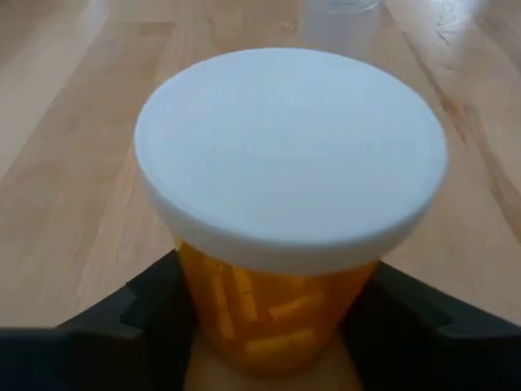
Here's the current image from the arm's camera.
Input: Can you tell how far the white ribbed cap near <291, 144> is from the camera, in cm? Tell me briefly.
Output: The estimated depth of the white ribbed cap near <291, 144> from the camera is 4.8 cm.
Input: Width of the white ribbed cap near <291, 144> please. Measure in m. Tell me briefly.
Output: The white ribbed cap near <291, 144> is roughly 0.040 m across.
